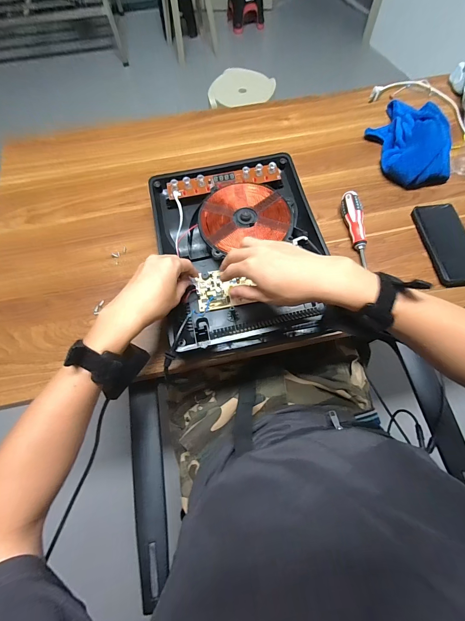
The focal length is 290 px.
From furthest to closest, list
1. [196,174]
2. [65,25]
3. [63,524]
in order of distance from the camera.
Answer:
1. [65,25]
2. [196,174]
3. [63,524]

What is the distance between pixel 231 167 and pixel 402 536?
56.1 centimetres

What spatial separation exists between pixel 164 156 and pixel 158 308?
446 mm

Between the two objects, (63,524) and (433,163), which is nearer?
(63,524)

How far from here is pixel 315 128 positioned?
2.170 feet

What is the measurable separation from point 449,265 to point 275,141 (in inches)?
17.46

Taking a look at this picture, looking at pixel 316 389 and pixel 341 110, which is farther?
pixel 341 110

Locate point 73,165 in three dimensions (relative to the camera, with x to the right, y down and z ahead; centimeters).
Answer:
(-34.1, -31.1, 63.2)

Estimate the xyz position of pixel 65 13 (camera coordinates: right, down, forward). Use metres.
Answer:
(-1.090, -1.940, 1.912)

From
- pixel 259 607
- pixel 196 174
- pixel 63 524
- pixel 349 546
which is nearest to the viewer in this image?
pixel 259 607

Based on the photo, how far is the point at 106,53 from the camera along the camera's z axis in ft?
6.571

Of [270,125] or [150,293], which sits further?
[270,125]

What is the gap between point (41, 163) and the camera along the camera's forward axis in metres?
0.630

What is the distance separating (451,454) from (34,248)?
31.90 inches

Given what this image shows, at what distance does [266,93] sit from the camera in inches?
46.26

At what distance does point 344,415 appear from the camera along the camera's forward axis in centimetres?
54.7

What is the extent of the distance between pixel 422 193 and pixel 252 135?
1.298 ft

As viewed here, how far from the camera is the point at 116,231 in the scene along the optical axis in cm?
56.5

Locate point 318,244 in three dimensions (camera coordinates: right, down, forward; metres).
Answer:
(0.143, -0.109, 0.473)

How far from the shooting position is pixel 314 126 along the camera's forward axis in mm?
664

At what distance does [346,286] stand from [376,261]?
266 millimetres

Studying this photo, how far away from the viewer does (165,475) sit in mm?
493

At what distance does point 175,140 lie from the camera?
665 millimetres
